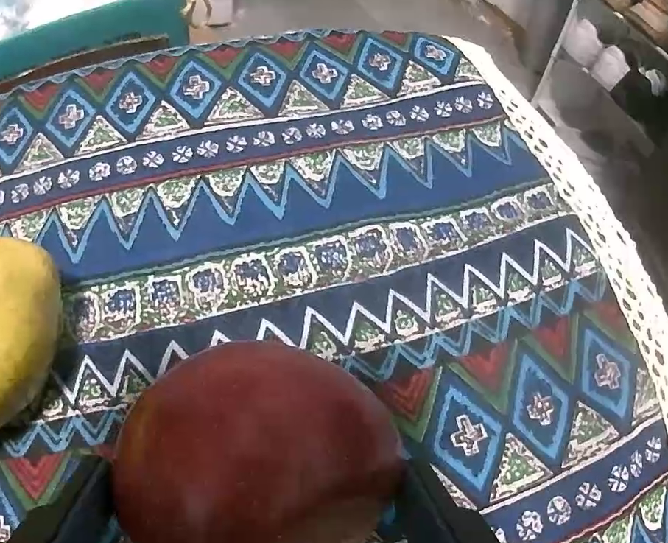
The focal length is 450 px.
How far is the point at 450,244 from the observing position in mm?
199

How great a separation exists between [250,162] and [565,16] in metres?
1.230

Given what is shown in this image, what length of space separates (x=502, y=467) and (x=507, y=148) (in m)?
0.161

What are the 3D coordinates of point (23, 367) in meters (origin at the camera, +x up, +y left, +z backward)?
(-0.028, 0.097, -0.117)

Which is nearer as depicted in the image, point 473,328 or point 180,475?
point 180,475

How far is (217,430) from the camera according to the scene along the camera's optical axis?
86 mm

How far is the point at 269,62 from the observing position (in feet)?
0.794

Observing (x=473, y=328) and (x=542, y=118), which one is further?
(x=542, y=118)

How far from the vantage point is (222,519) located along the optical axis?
0.078 meters

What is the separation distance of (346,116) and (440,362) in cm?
14.1

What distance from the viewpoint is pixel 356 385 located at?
0.108m

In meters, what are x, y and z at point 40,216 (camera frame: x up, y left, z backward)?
(0.032, 0.140, -0.188)

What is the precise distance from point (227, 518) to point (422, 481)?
0.152 feet

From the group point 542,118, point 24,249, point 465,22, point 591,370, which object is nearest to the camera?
point 24,249

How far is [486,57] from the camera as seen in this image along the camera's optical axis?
10.82 inches

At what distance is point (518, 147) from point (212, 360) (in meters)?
0.202

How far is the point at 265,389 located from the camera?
0.308ft

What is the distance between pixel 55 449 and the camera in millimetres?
135

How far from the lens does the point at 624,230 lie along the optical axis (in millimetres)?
203

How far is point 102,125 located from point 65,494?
19.8 centimetres

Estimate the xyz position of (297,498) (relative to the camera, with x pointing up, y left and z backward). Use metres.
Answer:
(-0.045, 0.006, -0.083)

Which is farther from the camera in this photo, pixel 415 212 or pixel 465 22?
pixel 465 22

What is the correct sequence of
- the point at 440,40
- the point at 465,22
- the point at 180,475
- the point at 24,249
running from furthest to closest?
the point at 465,22 > the point at 440,40 > the point at 24,249 > the point at 180,475
